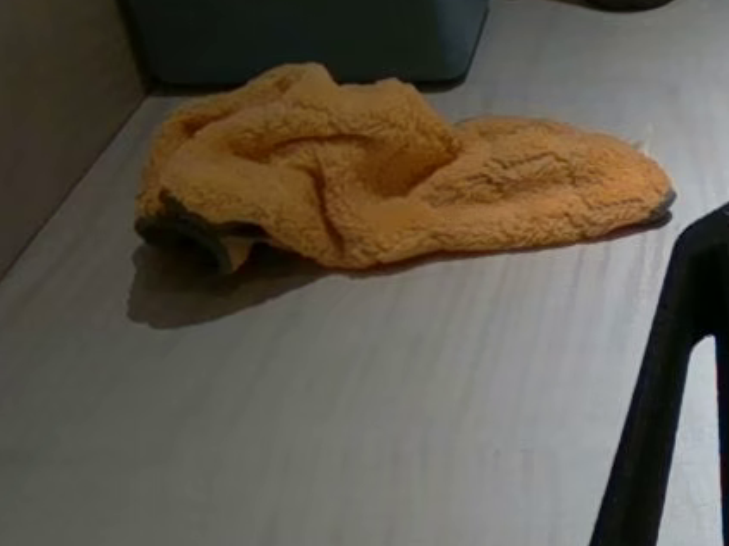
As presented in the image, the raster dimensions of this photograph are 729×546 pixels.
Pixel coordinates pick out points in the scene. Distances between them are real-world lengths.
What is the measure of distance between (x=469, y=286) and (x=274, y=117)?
3.88 inches

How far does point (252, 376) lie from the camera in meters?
0.433

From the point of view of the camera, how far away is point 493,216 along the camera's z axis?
1.520 ft

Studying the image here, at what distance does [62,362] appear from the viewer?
459mm

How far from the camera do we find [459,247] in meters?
0.466

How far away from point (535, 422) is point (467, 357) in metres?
0.044

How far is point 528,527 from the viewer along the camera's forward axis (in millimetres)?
351

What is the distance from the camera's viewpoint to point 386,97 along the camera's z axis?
46.1cm

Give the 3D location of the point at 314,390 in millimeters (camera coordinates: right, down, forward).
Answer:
(-15, 42, 420)

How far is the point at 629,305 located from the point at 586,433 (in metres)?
0.068

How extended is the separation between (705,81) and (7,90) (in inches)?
12.39

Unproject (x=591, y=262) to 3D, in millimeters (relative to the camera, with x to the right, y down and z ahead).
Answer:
(91, -4, 447)

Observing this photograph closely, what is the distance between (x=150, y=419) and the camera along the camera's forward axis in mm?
425

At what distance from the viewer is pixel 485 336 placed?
42.6 cm

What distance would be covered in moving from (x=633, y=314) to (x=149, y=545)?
183 millimetres

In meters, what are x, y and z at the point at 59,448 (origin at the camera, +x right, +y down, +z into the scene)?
(-0.099, 0.060, 0.420)

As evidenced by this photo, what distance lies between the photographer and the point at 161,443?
1.358ft

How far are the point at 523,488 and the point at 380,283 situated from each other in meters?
0.127
